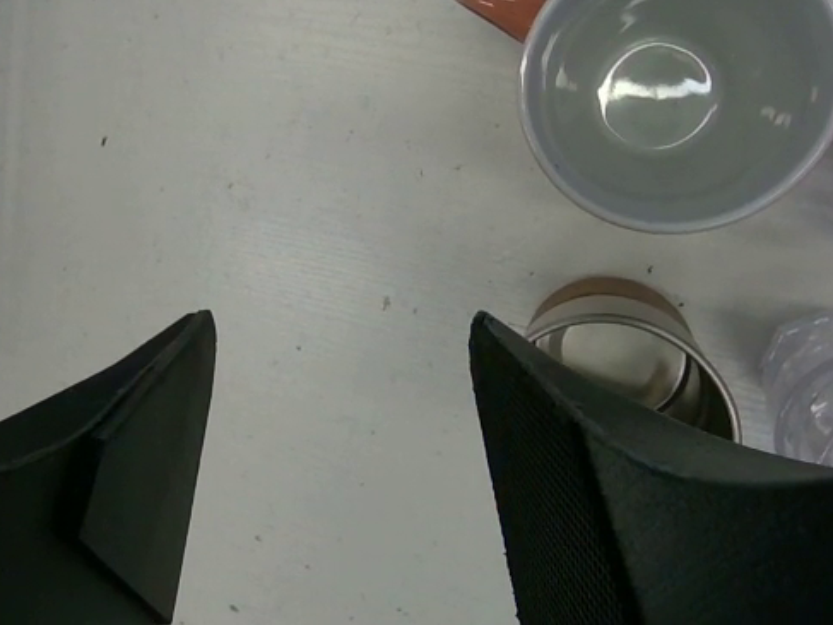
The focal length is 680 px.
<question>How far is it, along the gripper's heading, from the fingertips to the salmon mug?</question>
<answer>0.138 meters.</answer>
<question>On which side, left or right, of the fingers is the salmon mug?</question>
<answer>Right.</answer>
